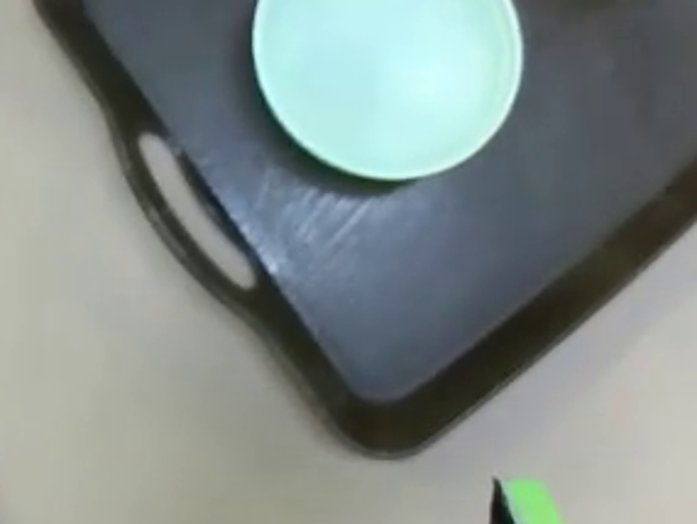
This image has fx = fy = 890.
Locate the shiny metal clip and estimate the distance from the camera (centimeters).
I don't see the shiny metal clip anywhere in the frame.

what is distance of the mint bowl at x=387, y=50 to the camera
The mint bowl at x=387, y=50 sits about 36.8cm away.

